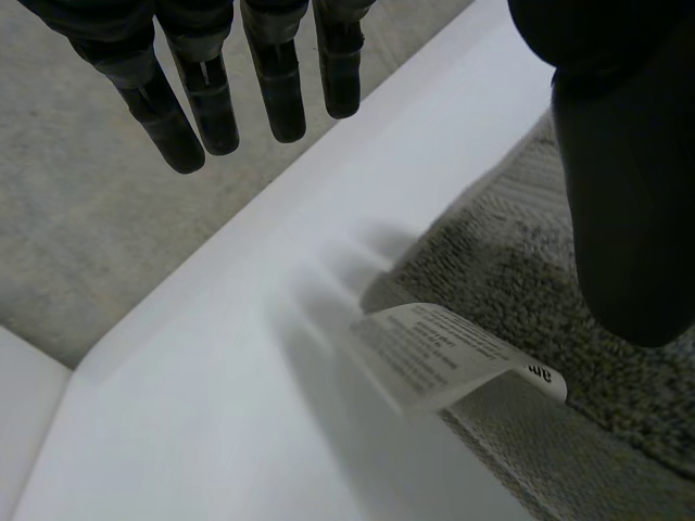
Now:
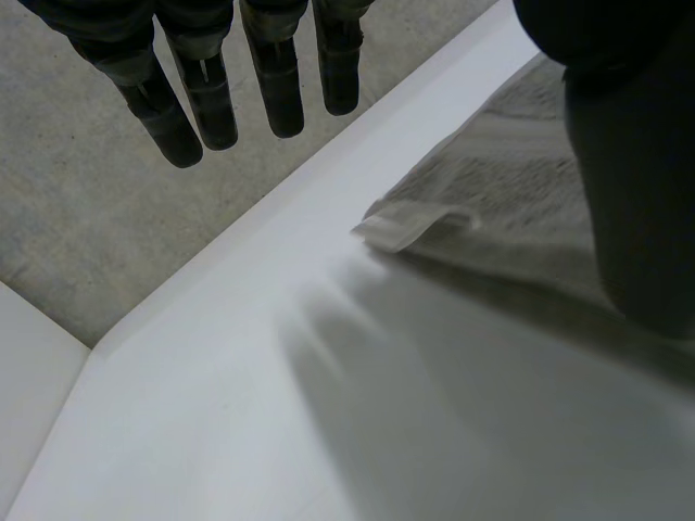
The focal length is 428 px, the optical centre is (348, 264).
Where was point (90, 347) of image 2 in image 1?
[72, 368]
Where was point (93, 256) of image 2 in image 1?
[69, 260]
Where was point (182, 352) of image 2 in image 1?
[199, 399]
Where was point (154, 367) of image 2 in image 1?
[159, 416]
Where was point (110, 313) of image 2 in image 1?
[93, 326]
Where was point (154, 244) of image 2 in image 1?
[143, 243]
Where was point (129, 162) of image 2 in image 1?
[108, 144]
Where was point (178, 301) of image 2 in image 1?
[179, 316]
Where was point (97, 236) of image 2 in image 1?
[72, 235]
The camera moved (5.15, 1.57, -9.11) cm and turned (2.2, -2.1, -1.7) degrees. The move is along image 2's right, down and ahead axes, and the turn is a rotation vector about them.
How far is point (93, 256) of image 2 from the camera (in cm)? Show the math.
In image 1: (69, 260)
Lens distortion: small
Without the rotation = (69, 260) rotated by (-2.2, 2.1, 1.7) degrees = (91, 268)
Shift in y = 268 - 256 = 12 px
Pixels from centre = 268 - 264 = 4 px
Depth = (focal length * move down - pixels from centre * move ahead) / shift = (428 * 1.57 - 4 * (-9.11)) / 12 = (671.96 - (-36.44)) / 12 = 708.4 / 12 = 59.0 cm
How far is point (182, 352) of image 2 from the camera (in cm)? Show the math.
In image 1: (199, 399)
Lens distortion: small
Without the rotation = (199, 399) rotated by (-2.2, 2.1, 1.7) degrees = (210, 411)
Shift in y = 411 - 352 = 59 px
Pixels from centre = 411 - 264 = 147 px
Depth = (focal length * move down - pixels from centre * move ahead) / shift = (428 * 1.57 - 147 * (-9.11)) / 59 = (671.96 - (-1339.17)) / 59 = 2011.13 / 59 = 34.1 cm
